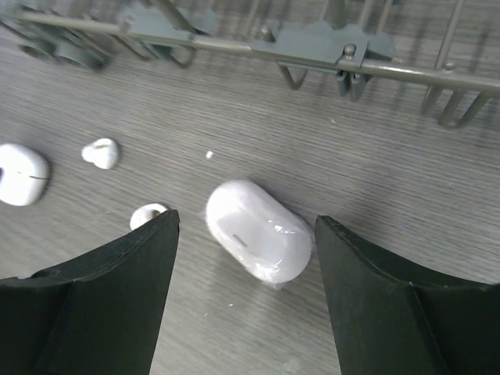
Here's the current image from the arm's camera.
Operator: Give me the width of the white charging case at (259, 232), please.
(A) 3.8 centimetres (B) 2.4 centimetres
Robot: A
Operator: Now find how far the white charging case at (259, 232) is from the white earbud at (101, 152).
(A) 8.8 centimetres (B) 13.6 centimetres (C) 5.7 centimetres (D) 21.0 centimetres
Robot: B
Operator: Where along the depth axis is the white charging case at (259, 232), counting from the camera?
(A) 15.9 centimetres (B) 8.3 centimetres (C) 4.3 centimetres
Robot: A
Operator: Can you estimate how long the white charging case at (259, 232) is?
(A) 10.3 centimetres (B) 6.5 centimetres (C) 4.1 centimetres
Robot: B
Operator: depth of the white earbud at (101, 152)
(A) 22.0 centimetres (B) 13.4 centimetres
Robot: A
